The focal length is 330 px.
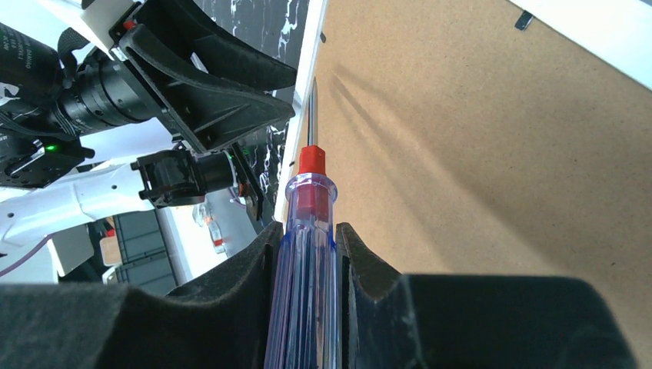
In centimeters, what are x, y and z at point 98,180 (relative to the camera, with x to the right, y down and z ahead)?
(-31.7, -1.1, 46.0)

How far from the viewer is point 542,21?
0.113 metres

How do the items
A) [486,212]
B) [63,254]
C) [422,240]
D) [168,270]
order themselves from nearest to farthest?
[486,212], [422,240], [63,254], [168,270]

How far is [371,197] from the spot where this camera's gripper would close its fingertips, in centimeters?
9.1

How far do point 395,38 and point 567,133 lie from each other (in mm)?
95

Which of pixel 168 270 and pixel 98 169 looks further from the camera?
pixel 168 270

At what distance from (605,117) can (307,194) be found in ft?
0.348

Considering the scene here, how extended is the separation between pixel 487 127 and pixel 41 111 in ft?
0.994

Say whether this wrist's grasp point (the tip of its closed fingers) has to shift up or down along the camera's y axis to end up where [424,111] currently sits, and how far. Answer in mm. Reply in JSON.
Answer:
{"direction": "up", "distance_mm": 56}

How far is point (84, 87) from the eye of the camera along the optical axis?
25.2cm

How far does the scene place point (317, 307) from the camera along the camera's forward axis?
0.354 ft

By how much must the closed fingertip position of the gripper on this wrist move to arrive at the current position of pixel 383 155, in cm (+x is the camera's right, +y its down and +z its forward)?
(4.3, -3.8, 5.9)

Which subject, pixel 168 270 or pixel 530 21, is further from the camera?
pixel 168 270

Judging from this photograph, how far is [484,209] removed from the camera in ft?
0.503

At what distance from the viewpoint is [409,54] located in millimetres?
167

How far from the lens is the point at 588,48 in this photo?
10.2 cm

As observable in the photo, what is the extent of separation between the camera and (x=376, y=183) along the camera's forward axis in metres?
0.222

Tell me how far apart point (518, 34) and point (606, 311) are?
119mm

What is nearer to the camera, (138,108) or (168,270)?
(138,108)

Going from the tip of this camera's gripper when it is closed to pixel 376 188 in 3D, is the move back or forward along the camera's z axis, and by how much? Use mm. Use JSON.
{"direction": "forward", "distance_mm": 74}

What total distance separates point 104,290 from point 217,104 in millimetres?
240

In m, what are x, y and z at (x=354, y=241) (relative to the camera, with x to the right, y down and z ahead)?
(0.009, 0.018, 0.114)

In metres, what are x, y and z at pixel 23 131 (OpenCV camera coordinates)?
(-0.237, -0.044, 0.257)

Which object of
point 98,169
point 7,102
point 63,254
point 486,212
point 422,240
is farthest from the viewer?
point 63,254

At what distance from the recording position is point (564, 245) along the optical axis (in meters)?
0.126

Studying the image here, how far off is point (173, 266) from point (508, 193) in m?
2.557

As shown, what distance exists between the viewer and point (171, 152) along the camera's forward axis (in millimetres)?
498
